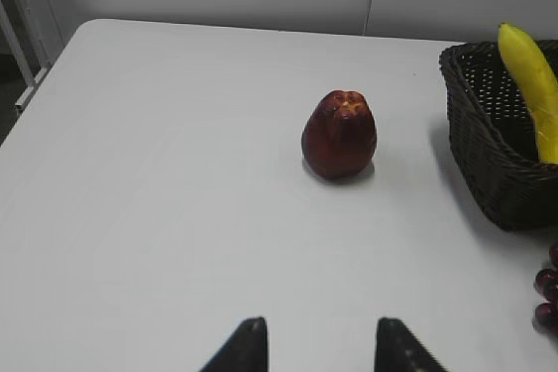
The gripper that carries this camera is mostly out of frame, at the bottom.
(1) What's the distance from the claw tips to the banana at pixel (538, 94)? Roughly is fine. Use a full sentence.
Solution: The distance separating the banana at pixel (538, 94) from the fingertips is 15 inches.
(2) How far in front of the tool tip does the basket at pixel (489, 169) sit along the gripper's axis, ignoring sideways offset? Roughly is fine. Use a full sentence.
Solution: Ignoring sideways offset, the basket at pixel (489, 169) is ahead of the fingertips along the approach axis by 11 inches.
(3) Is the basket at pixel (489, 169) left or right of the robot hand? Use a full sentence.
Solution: Horizontally, the basket at pixel (489, 169) is offset from the gripper to the right.
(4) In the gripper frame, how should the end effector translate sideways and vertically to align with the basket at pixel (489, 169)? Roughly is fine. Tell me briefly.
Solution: Shift 6 inches to the right and 1 inch down.
